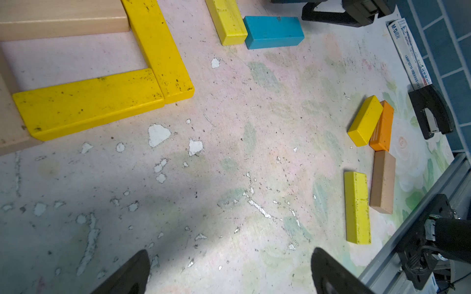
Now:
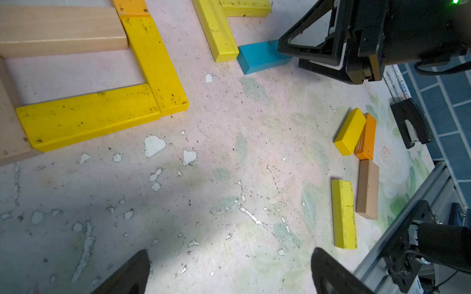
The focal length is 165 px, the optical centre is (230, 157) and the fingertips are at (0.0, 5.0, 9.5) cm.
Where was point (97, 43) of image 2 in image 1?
[96, 24]
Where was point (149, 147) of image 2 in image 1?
[154, 137]
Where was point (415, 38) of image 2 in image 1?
out of view
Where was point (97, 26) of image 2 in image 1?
[96, 5]
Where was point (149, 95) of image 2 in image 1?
[152, 81]
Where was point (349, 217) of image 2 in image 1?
[363, 211]
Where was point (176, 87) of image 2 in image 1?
[180, 72]
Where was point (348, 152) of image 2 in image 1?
[363, 142]
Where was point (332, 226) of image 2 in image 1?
[344, 220]
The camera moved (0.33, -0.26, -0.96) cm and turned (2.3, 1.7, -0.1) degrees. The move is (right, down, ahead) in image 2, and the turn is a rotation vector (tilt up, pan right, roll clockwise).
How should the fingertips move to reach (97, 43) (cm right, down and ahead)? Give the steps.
Same point in image 1: (96, 24)
Lens distortion: small
Without the rotation = (96, 24) rotated by (-2.3, -1.7, 0.1) degrees = (92, 31)
Disparity in y = 31 − 43 = -12 px
Pixels from centre = 31 − 157 = -126 px
Depth = (focal length × move down − pixels from centre × move ahead) ÷ disparity = (165 × (-0.26) − (-126) × (-0.96)) ÷ (-12) = (-42.9 − 120.96) ÷ (-12) = -163.86 ÷ (-12) = 13.7 cm
Right of the camera ≈ -11.0 cm
Down from the camera ≈ -8.9 cm
From the fingertips = (right, down, depth) − fingertips = (-11.0, -8.9, 13.7) − (0.0, 5.0, 9.5) = (-11.0, -13.9, 4.2) cm
Between the fingers? no
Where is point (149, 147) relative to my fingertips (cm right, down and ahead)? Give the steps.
Same point in image 1: (154, 137)
Lens distortion: small
Without the rotation = (154, 137) rotated by (-2.3, -1.7, 0.1) degrees = (148, 143)
Disparity in y = 143 − 147 = -4 px, too small to triangulate
Depth ≈ 15.6 cm
Right of the camera ≈ -7.6 cm
Down from the camera ≈ -0.8 cm
From the fingertips = (right, down, depth) − fingertips = (-7.6, -0.8, 15.6) − (0.0, 5.0, 9.5) = (-7.6, -5.8, 6.1) cm
Between the fingers? no
